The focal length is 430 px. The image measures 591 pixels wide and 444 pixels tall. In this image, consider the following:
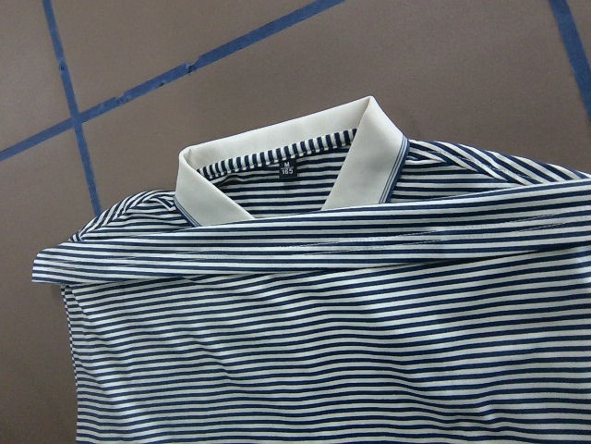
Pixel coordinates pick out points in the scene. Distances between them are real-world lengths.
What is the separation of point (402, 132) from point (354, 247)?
8.8cm

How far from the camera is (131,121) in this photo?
36.9 cm

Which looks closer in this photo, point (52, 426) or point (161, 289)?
point (161, 289)

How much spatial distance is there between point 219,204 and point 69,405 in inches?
9.91

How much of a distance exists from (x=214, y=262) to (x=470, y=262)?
0.601 ft

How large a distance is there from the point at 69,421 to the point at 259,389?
0.205 m

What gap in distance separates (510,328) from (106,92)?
1.219 feet

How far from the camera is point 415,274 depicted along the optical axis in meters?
0.293

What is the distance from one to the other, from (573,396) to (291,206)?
22.3 cm

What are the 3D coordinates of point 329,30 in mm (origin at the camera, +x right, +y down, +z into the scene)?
(24, -142, 321)

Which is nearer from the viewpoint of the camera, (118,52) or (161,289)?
(161,289)

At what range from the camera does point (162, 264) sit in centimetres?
34.0

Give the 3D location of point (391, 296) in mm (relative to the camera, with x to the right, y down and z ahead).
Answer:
(66, 53, 297)

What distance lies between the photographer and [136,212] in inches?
14.08

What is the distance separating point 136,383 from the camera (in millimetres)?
362

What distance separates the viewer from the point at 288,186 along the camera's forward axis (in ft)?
1.063

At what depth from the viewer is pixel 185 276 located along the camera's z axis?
0.339 meters

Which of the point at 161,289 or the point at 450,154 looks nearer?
the point at 450,154

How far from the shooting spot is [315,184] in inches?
12.53

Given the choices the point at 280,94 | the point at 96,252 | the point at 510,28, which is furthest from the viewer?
the point at 96,252

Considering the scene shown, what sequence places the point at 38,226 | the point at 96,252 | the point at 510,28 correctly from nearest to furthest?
the point at 510,28
the point at 96,252
the point at 38,226

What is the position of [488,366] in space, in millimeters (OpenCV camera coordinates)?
(126, 96, 281)

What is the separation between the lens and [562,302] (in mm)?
268
